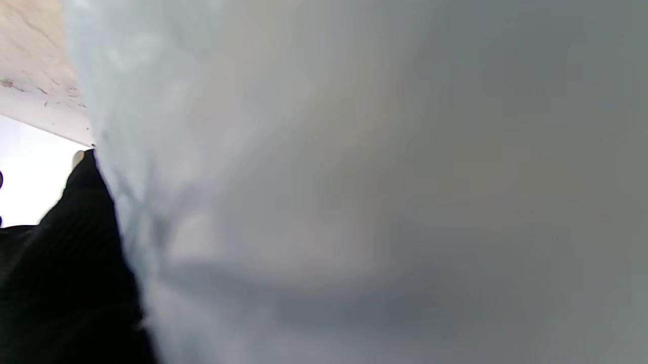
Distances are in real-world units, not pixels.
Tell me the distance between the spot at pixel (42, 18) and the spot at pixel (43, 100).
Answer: about 27.1 cm
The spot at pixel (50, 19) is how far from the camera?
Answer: about 14.1 cm
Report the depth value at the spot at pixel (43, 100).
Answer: about 33.3 cm
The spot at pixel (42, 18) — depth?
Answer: about 14.2 cm
